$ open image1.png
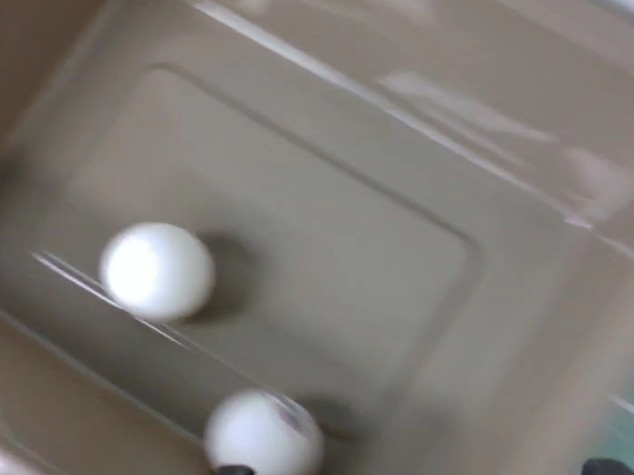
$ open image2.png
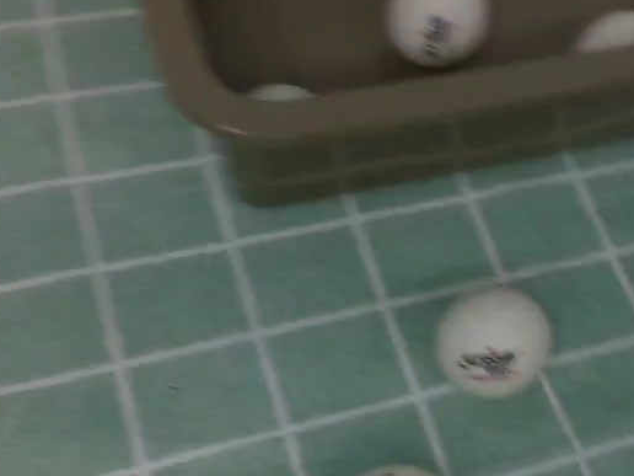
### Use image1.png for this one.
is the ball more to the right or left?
Left.

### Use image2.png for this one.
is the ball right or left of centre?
Right.

